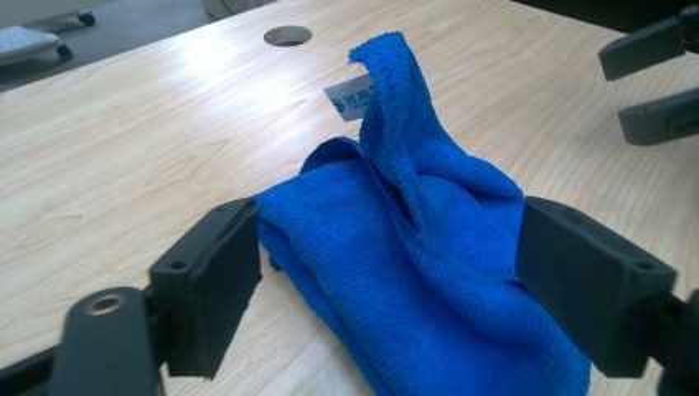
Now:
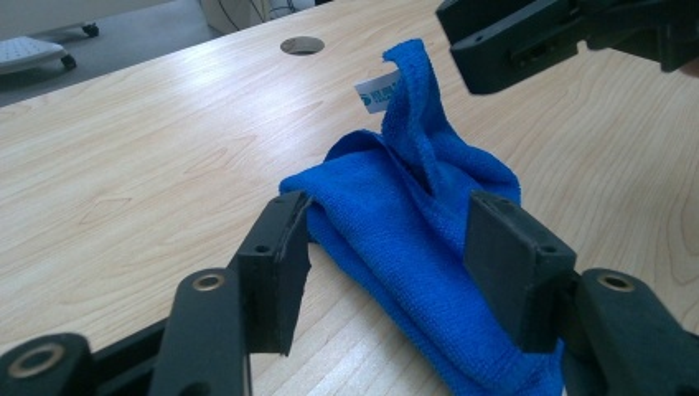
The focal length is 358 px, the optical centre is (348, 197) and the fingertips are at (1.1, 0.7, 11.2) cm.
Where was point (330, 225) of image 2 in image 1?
[296, 256]
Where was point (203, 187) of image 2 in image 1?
[164, 202]
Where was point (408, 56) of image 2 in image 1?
[381, 56]
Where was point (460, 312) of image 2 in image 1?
[447, 379]
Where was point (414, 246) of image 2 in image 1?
[394, 287]
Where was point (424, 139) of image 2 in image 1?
[404, 159]
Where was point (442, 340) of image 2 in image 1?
out of view
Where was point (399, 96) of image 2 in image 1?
[376, 103]
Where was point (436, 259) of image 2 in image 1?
[421, 302]
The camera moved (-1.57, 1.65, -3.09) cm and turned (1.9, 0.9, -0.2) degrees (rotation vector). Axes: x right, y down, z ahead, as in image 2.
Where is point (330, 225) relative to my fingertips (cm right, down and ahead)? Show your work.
In image 1: (296, 256)
Lens distortion: small
Corrected for the turn = (296, 256) rotated by (-1.9, -0.9, 0.2) degrees = (290, 268)
Parallax in y = 268 − 225 = 43 px
Pixels from centre = 268 − 197 = 71 px
Depth = (focal length × move down − pixels from centre × move ahead) / parallax = (358 × 1.65 − 71 × (-3.09)) / 43 = (590.7 − (-219.39)) / 43 = 810.09 / 43 = 18.8 cm
Right of the camera = (x − centre x) × depth / focal length = (330 − 348) × 18.8 / 358 = -0.9 cm
Down from the camera = (y − centre y) × depth / focal length = (225 − 197) × 18.8 / 358 = 1.5 cm
From the fingertips = (right, down, depth) − fingertips = (-0.9, 1.5, 18.8) − (1.1, 0.7, 11.2) = (-2.0, 0.8, 7.6) cm
Between the fingers? no
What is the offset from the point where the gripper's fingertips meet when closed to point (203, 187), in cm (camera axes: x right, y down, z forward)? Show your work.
In image 1: (164, 202)
Lens distortion: small
Corrected for the turn = (164, 202) rotated by (-1.9, -0.9, 0.2) degrees = (157, 213)
Parallax in x = 157 − 203 = -46 px
Pixels from centre = 157 − 348 = -191 px
Depth = (focal length × move right − pixels from centre × move ahead) / parallax = (358 × (-1.57) − (-191) × (-3.09)) / (-46) = (-562.06 − 590.19) / (-46) = -1152.25 / (-46) = 25.0 cm
Right of the camera = (x − centre x) × depth / focal length = (203 − 348) × 25.0 / 358 = -10.1 cm
Down from the camera = (y − centre y) × depth / focal length = (187 − 197) × 25.0 / 358 = -0.7 cm
From the fingertips = (right, down, depth) − fingertips = (-10.1, -0.7, 25.0) − (1.1, 0.7, 11.2) = (-11.2, -1.4, 13.8) cm
Between the fingers? no
